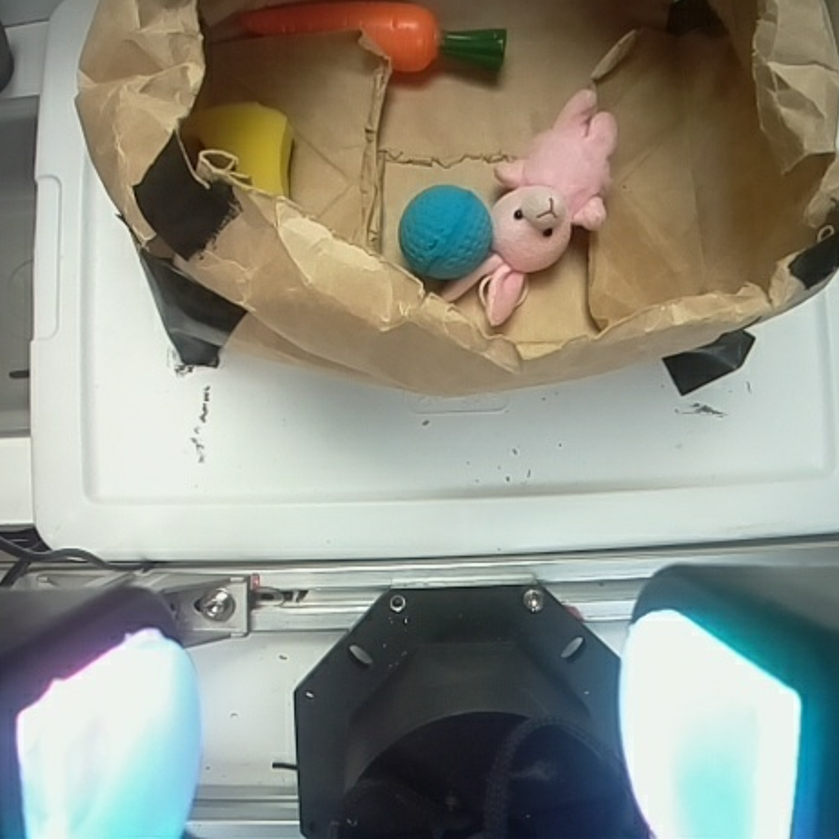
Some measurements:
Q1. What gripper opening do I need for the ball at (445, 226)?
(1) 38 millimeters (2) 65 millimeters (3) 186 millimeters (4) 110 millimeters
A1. (1)

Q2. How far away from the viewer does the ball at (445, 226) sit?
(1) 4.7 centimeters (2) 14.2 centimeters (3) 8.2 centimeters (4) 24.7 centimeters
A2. (4)

